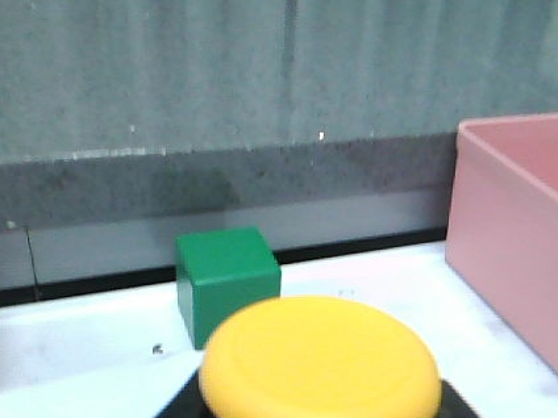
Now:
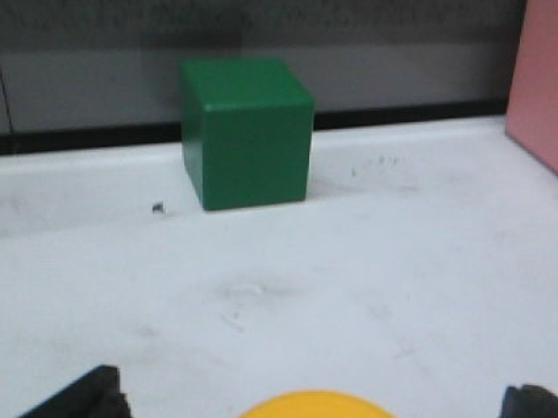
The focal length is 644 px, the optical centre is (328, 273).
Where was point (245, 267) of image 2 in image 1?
hidden
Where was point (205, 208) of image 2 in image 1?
[195, 348]
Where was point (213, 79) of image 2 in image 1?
[202, 248]
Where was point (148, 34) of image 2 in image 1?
[149, 208]
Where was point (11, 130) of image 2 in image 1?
[35, 283]
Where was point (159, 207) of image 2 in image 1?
[158, 348]
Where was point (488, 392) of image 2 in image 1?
out of view
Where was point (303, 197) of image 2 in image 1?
hidden
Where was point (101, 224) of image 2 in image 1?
[112, 367]
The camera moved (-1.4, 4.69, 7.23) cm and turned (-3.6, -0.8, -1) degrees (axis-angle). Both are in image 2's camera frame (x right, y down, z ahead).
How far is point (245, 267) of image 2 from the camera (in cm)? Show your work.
Same point in image 1: hidden, so can't triangulate
Estimated depth ~ 26.1 cm
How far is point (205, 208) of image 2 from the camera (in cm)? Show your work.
Same point in image 1: (195, 348)
Lens distortion: small
With the camera's turn undone = (195, 348) rotated by (3.6, 0.8, 1) degrees = (204, 305)
Parallax in y = 305 - 208 = 97 px
Pixels from centre = 305 - 273 = 32 px
Depth = (focal length * move down - pixels from centre * move ahead) / parallax = (644 * 4.69 - 32 * 7.23) / 97 = (3020.36 - 231.36) / 97 = 2789 / 97 = 28.8 cm
